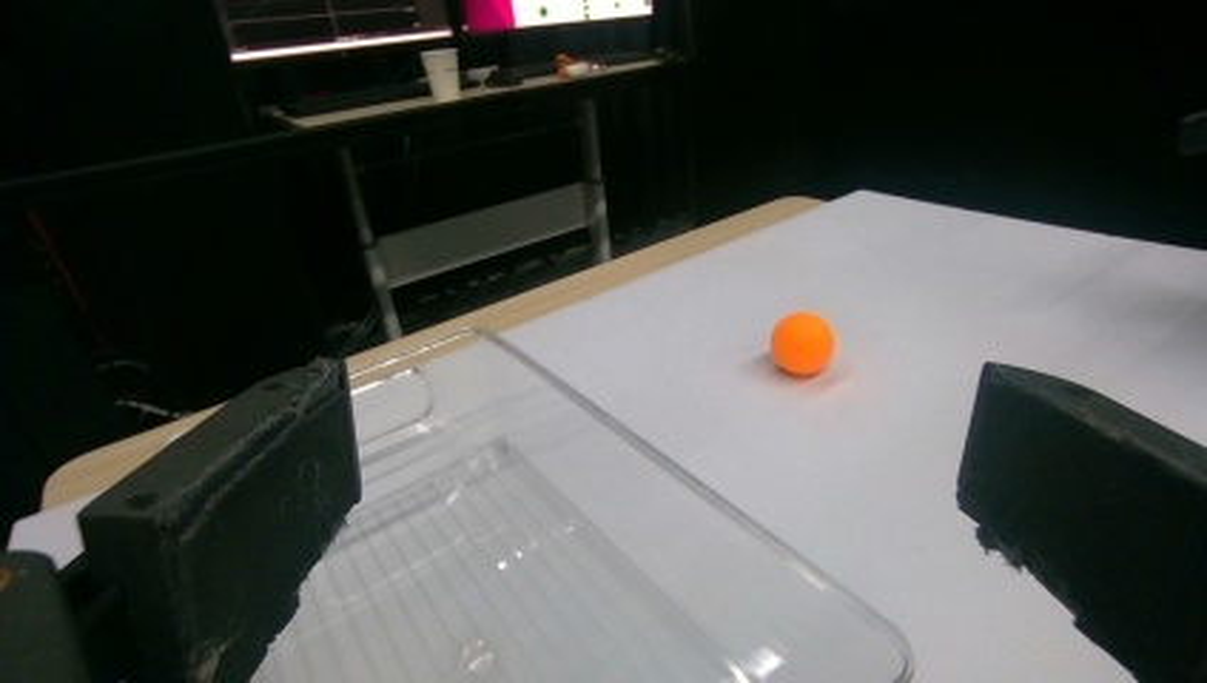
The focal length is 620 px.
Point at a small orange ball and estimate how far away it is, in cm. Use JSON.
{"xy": [801, 334], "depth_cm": 38.9}
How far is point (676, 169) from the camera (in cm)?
259.4
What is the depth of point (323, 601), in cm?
28.5
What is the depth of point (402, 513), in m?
0.330
